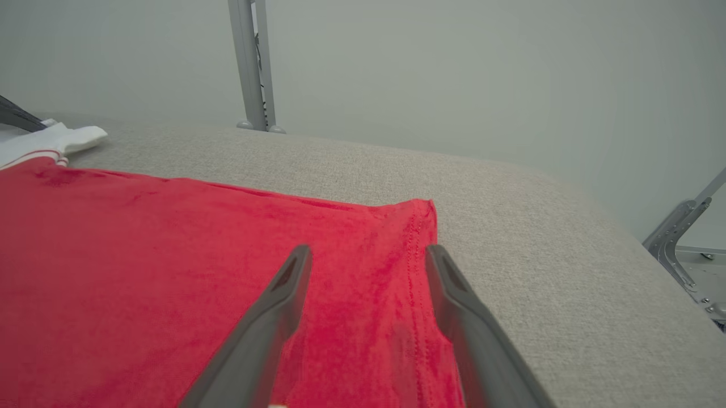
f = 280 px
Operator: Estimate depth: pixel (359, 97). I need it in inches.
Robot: 21.8 in
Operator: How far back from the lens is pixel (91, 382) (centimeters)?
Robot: 10.0 cm
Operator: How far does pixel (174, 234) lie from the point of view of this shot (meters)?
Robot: 0.158 m
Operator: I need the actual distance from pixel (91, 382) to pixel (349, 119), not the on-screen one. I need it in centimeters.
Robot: 56.5 cm
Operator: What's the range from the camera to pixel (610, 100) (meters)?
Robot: 0.494 m
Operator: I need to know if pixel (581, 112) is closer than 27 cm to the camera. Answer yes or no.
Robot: No
